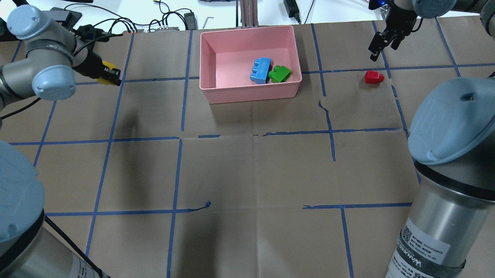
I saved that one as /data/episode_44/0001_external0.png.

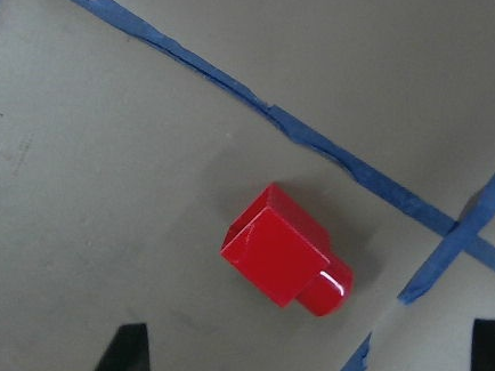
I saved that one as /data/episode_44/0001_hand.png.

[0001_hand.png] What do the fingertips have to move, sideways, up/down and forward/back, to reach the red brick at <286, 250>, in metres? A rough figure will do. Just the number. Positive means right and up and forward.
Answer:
0.00, 0.01, 0.06
